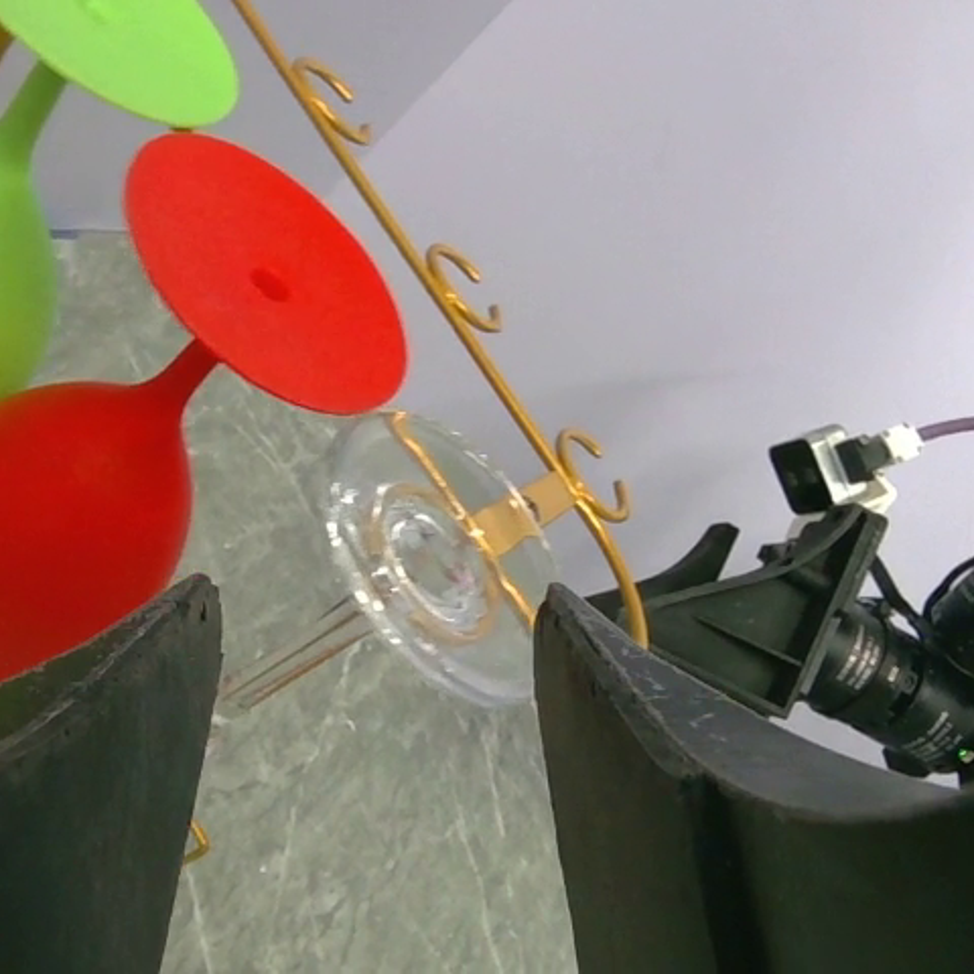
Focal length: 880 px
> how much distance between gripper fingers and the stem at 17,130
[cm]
Something like 16.9 cm.
